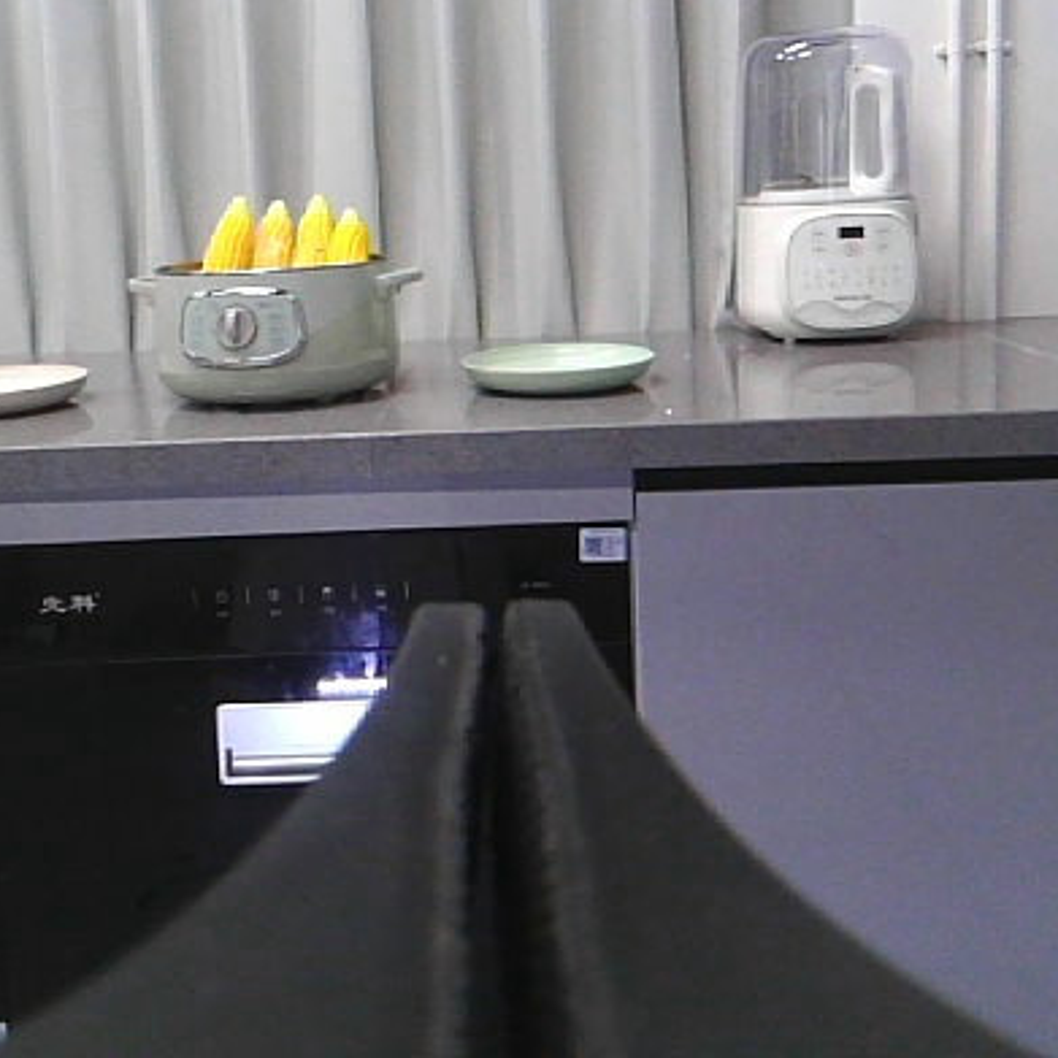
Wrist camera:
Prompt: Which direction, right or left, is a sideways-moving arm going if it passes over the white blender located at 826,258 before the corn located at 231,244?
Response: left

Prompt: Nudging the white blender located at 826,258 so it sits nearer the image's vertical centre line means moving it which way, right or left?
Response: left

